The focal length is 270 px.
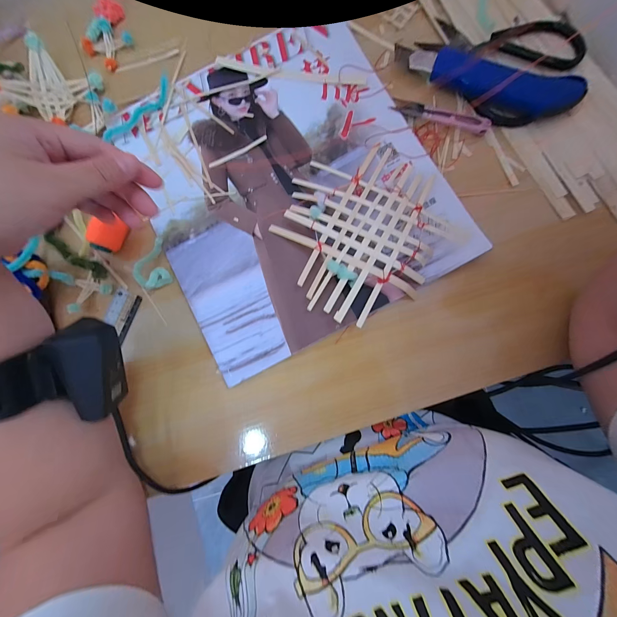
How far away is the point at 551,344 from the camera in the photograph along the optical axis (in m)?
0.250

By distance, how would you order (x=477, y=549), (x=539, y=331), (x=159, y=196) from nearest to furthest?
(x=477, y=549) < (x=539, y=331) < (x=159, y=196)

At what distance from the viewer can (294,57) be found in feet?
0.988

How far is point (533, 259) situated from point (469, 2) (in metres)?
0.282

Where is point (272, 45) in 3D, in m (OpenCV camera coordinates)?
(-0.040, -0.290, 0.302)

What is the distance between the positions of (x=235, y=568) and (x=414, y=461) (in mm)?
143

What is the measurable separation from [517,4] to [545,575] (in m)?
0.484

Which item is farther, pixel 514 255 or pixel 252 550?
pixel 514 255

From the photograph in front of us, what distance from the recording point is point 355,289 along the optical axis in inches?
9.91

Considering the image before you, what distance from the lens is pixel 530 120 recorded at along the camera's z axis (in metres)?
0.276

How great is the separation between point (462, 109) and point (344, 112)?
0.125 m

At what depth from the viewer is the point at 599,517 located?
0.484 ft

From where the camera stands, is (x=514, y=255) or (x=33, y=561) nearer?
(x=33, y=561)

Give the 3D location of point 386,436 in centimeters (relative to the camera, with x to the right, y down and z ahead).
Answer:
(7.7, 12.6, 27.0)

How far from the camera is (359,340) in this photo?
0.278 m

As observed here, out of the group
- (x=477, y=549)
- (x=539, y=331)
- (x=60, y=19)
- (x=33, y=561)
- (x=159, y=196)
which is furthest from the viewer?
(x=60, y=19)

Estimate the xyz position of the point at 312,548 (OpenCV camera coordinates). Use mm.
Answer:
(2, 147, 168)

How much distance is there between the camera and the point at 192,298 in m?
0.275

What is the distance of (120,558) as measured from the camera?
195mm

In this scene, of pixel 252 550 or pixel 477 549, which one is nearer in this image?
pixel 477 549

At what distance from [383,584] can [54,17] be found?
2.016ft

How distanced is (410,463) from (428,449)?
2.0 centimetres

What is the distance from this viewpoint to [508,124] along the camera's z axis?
0.282 meters
